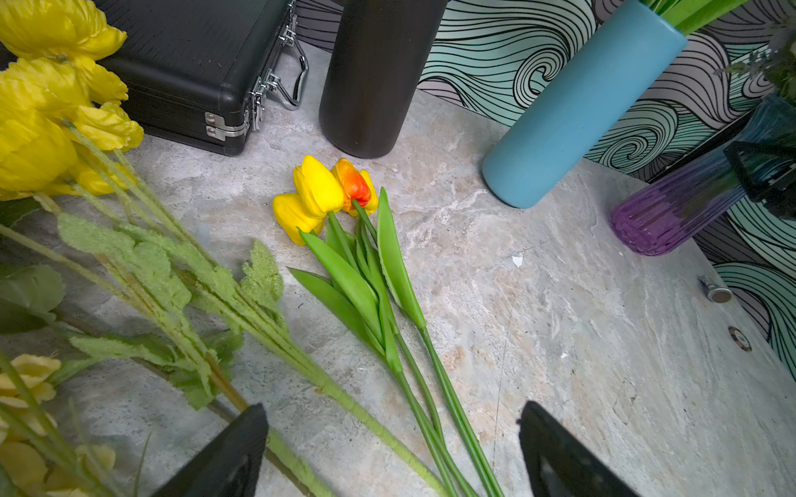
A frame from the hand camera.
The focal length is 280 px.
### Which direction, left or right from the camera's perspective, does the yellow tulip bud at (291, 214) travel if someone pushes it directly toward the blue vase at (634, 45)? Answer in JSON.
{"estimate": "right"}

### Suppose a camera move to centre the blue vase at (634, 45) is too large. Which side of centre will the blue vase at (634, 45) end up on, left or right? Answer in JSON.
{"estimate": "left"}

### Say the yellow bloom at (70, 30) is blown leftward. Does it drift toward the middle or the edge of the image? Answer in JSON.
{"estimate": "the edge"}

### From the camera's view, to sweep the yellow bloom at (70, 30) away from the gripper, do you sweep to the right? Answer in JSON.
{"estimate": "no"}

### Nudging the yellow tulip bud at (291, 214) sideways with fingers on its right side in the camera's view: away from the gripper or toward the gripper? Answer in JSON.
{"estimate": "away from the gripper"}

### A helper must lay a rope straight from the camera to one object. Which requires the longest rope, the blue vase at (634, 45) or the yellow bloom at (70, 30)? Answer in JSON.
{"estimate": "the blue vase"}

